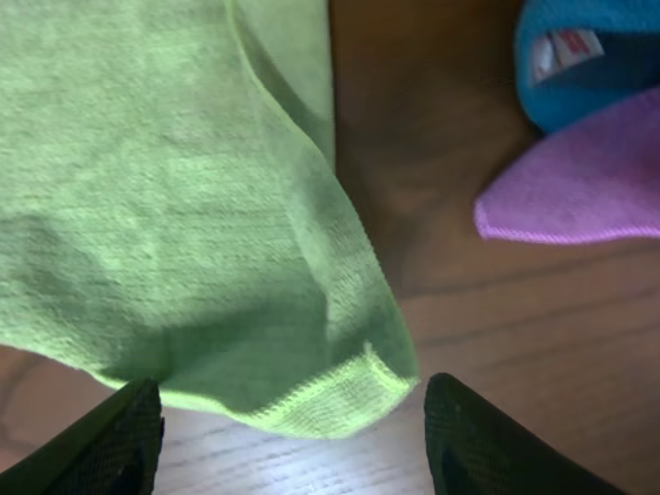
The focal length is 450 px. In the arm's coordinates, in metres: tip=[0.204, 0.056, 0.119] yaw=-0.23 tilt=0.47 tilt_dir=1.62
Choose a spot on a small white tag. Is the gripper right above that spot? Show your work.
Small white tag: pixel (568, 47)
Spot straight below the gripper: (322, 325)
Offset right in the image: about 0.112 m
Offset up in the image: about 0.128 m
Image right, in the arm's axes = (cos(yaw), sin(yaw)) = (cos(-0.23), sin(-0.23)) = (0.974, -0.228)
Image up, in the arm's axes = (-sin(yaw), cos(yaw)) = (0.228, 0.974)
Move = offset right * image right + offset up * image up = 0.112 * (0.974, -0.228) + 0.128 * (0.228, 0.974) = (0.138, 0.099) m
Goal = tip + move = (0.204, 0.056) + (0.138, 0.099) = (0.342, 0.155) m
Length of the move = sqrt(0.138^2 + 0.099^2) = 0.170 m
Lined up (within 0.02 m)? 0.170 >= 0.02, so no
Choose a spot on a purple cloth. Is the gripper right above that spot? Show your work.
Purple cloth: pixel (626, 178)
Spot straight below the gripper: (322, 325)
Offset right in the image: about 0.123 m
Offset up in the image: about 0.064 m
Image right, in the arm's axes = (cos(yaw), sin(yaw)) = (cos(-0.23), sin(-0.23)) = (0.974, -0.228)
Image up, in the arm's axes = (-sin(yaw), cos(yaw)) = (0.228, 0.974)
Move = offset right * image right + offset up * image up = 0.123 * (0.974, -0.228) + 0.064 * (0.228, 0.974) = (0.134, 0.034) m
Goal = tip + move = (0.204, 0.056) + (0.134, 0.034) = (0.338, 0.090) m
Length of the move = sqrt(0.134^2 + 0.034^2) = 0.138 m
Lined up (within 0.02 m)? 0.138 >= 0.02, so no
